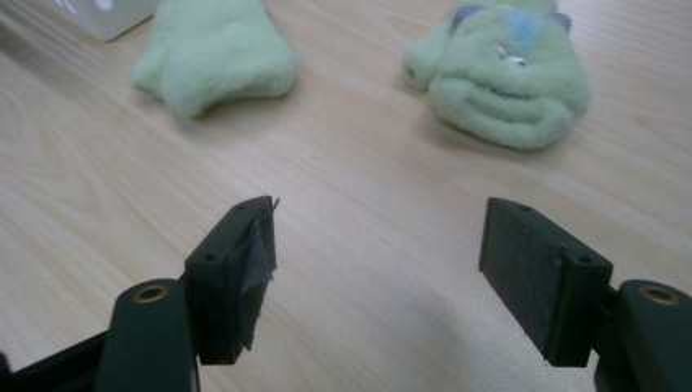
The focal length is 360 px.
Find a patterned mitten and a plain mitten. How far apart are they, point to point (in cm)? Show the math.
Patterned mitten: pixel (505, 72), depth ≈ 15.4 cm
Plain mitten: pixel (214, 54), depth ≈ 17.9 cm
Difference in the image plane ≈ 13.7 cm
Depth difference = 17.9 - 15.4 = 2.5 cm
Distance = √(difference in the image plane² + depth difference²) = √(13.7² + 2.5²) = 13.9 cm
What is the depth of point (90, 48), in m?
0.22
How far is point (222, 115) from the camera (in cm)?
18.7
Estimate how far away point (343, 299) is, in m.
0.13
